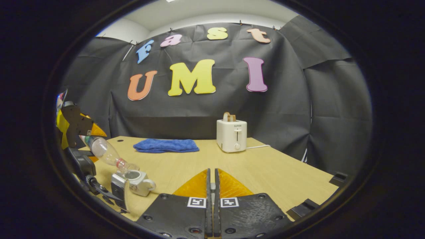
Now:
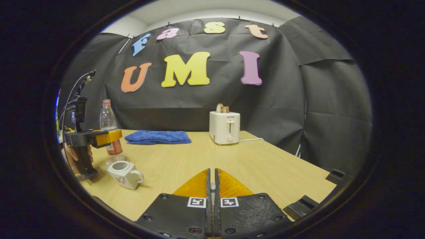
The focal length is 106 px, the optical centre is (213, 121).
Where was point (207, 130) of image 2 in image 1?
[214, 138]
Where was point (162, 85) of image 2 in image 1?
[169, 93]
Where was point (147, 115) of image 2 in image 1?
[155, 123]
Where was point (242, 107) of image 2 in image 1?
[249, 114]
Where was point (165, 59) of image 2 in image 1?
[170, 67]
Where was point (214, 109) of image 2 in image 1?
[221, 118]
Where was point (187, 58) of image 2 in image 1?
[192, 66]
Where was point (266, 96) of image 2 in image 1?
[271, 102]
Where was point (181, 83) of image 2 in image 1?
[187, 91]
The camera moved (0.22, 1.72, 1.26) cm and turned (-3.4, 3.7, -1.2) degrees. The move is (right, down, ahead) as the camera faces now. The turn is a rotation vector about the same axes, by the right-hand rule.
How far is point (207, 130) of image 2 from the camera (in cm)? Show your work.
Same point in image 1: (214, 138)
Lens distortion: small
Corrected for the turn = (214, 138) rotated by (3.4, -3.7, 1.2) degrees = (207, 132)
Shift in y = 132 - 130 = 2 px, too small to triangulate
Depth: about 74.0 cm
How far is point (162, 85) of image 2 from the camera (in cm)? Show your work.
Same point in image 1: (169, 93)
Lens distortion: too large to triangulate
Depth: about 68.7 cm
